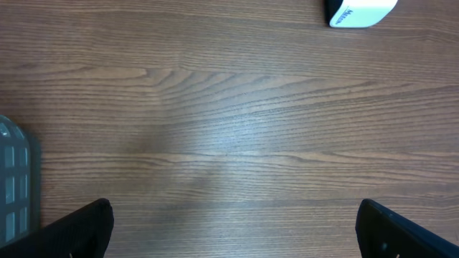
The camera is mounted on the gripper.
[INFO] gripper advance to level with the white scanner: 32.7 centimetres
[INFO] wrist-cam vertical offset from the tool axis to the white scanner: 7.6 centimetres up
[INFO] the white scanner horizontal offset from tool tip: 18.8 centimetres to the right
